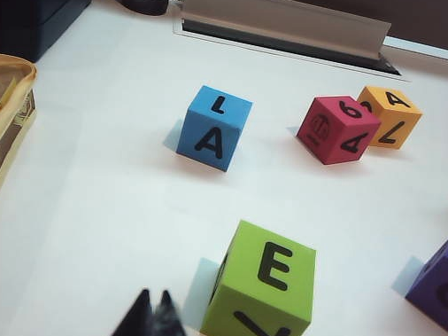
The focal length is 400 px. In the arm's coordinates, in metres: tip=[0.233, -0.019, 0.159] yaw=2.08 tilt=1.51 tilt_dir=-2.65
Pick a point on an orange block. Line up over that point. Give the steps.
Orange block: pixel (390, 116)
Going straight down, the gripper lands: below the image
Gap right in the image ≈ 0.244 m
Gap up in the image ≈ 0.333 m
Image right, in the arm's axes = (cos(yaw), sin(yaw)) = (cos(2.08), sin(2.08)) = (-0.487, 0.873)
Image up, in the arm's axes = (-sin(yaw), cos(yaw)) = (-0.873, -0.487)
Move = gap right * image right + gap up * image up = 0.244 * (-0.487, 0.873) + 0.333 * (-0.873, -0.487) = (-0.410, 0.051) m
New position = tip + move = (0.233, -0.019) + (-0.410, 0.051) = (-0.177, 0.032) m
Distance to move = sqrt((-0.410)^2 + 0.051^2) = 0.413 m
Already lined up (within 0.02 m)? 0.413 >= 0.02, so no
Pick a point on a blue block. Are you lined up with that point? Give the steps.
Blue block: pixel (213, 128)
Going straight down, the gripper lands: below the image
Gap right in the image ≈ 0.042 m
Gap up in the image ≈ 0.240 m
Image right, in the arm's axes = (cos(yaw), sin(yaw)) = (cos(2.08), sin(2.08)) = (-0.487, 0.873)
Image up, in the arm's axes = (-sin(yaw), cos(yaw)) = (-0.873, -0.487)
Move = gap right * image right + gap up * image up = 0.042 * (-0.487, 0.873) + 0.240 * (-0.873, -0.487) = (-0.230, -0.080) m
New position = tip + move = (0.233, -0.019) + (-0.230, -0.080) = (0.003, -0.099) m
Distance to move = sqrt((-0.230)^2 + (-0.080)^2) = 0.244 m
Lined up (within 0.02 m)? 0.244 >= 0.02, so no
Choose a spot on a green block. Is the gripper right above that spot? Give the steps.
Green block: pixel (261, 285)
Going straight down, the gripper lands: below the image
Gap right in the image ≈ 0.062 m
Gap up in the image ≈ 0.081 m
Image right, in the arm's axes = (cos(yaw), sin(yaw)) = (cos(2.08), sin(2.08)) = (-0.487, 0.873)
Image up, in the arm's axes = (-sin(yaw), cos(yaw)) = (-0.873, -0.487)
Move = gap right * image right + gap up * image up = 0.062 * (-0.487, 0.873) + 0.081 * (-0.873, -0.487) = (-0.101, 0.015) m
New position = tip + move = (0.233, -0.019) + (-0.101, 0.015) = (0.132, -0.004) m
Distance to move = sqrt((-0.101)^2 + 0.015^2) = 0.102 m
Lined up (within 0.02 m)? 0.102 >= 0.02, so no
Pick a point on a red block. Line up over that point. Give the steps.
Red block: pixel (338, 130)
Going straight down, the gripper lands: below the image
Gap right in the image ≈ 0.169 m
Gap up in the image ≈ 0.281 m
Image right, in the arm's axes = (cos(yaw), sin(yaw)) = (cos(2.08), sin(2.08)) = (-0.487, 0.873)
Image up, in the arm's axes = (-sin(yaw), cos(yaw)) = (-0.873, -0.487)
Move = gap right * image right + gap up * image up = 0.169 * (-0.487, 0.873) + 0.281 * (-0.873, -0.487) = (-0.328, 0.011) m
New position = tip + move = (0.233, -0.019) + (-0.328, 0.011) = (-0.095, -0.008) m
Distance to move = sqrt((-0.328)^2 + 0.011^2) = 0.328 m
Already lined up (within 0.02 m)? 0.328 >= 0.02, so no
